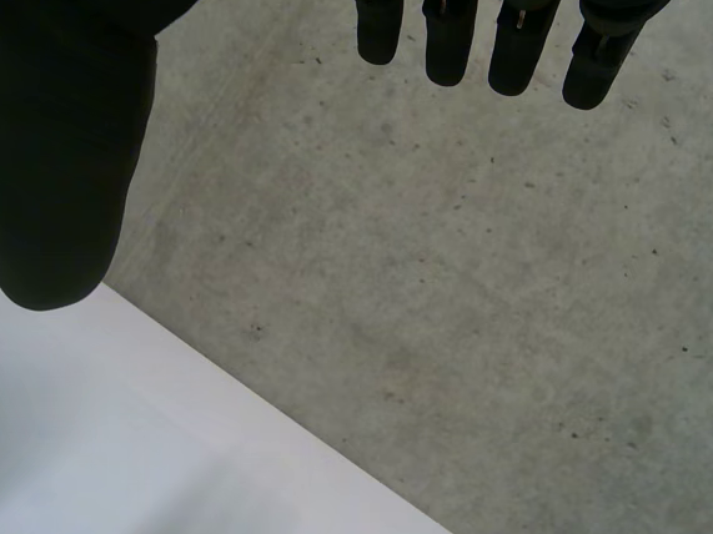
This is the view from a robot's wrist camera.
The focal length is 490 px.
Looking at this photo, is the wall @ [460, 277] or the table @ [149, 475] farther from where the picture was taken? wall
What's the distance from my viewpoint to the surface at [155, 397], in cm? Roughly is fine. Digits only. 53
